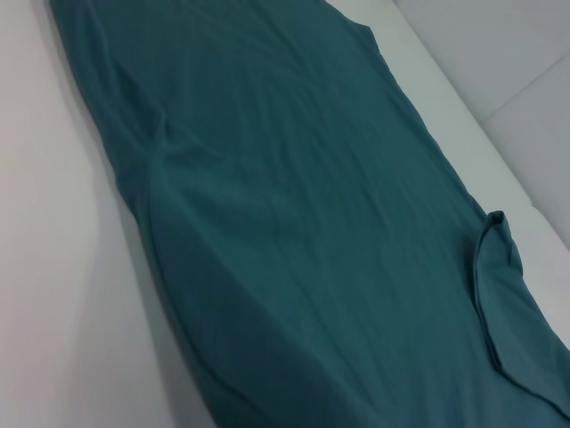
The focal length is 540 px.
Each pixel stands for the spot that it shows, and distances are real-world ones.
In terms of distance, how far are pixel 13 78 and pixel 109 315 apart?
0.123 m

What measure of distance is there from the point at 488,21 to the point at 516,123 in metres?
0.219

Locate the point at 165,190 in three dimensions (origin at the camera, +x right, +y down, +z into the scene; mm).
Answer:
(-55, -13, 265)

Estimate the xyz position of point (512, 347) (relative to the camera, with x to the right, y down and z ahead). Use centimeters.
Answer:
(19.2, 10.6, 45.0)

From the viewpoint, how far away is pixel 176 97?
333 millimetres

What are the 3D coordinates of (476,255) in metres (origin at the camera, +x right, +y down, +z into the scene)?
(0.184, 0.035, 0.510)

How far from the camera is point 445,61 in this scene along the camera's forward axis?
1.105 metres

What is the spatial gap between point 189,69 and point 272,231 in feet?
0.438

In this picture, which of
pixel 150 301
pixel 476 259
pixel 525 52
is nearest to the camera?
pixel 150 301

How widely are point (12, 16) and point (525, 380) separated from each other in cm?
42.8

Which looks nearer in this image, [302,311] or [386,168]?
[302,311]

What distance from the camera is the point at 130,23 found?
353 mm

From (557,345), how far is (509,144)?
1.879 feet

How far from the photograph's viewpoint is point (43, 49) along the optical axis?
0.281 m

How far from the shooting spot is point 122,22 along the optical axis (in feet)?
1.136

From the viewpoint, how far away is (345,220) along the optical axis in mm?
389

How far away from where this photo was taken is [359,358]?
297 mm

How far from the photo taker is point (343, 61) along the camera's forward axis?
64.6 cm

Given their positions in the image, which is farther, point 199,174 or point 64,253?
point 199,174

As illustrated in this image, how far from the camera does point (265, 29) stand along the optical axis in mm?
526

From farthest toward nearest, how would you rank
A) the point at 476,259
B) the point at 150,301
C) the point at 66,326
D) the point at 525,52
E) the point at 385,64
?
the point at 525,52 > the point at 385,64 > the point at 476,259 > the point at 150,301 > the point at 66,326

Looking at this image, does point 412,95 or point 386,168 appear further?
point 412,95

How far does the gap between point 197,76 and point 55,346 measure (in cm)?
22.7
